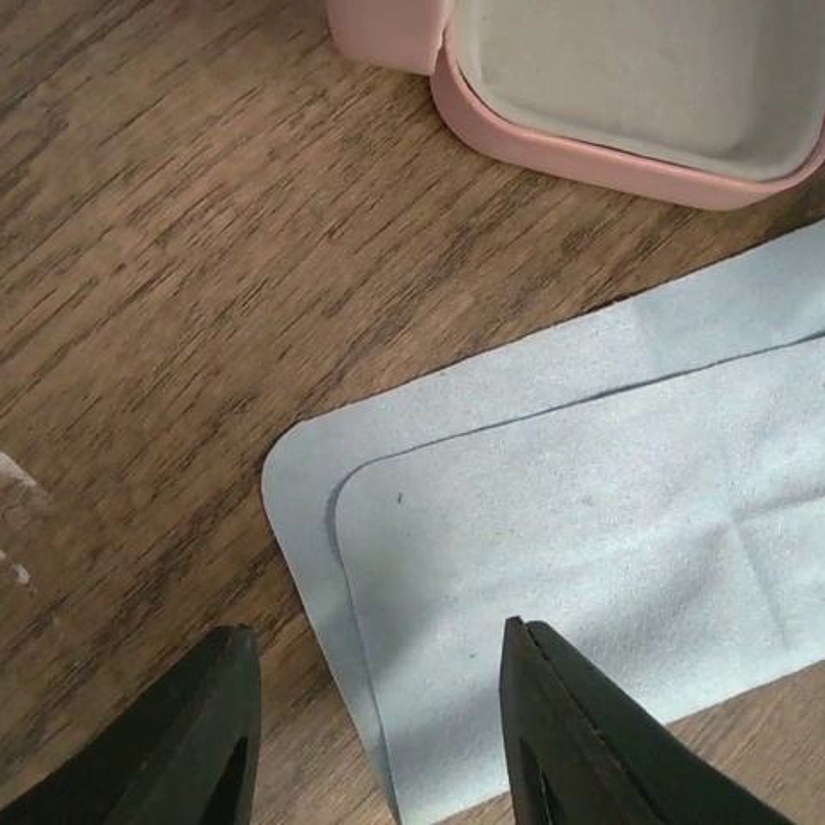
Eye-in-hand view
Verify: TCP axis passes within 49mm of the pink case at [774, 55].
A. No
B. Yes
A
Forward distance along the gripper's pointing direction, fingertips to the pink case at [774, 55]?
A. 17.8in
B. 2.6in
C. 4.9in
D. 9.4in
B
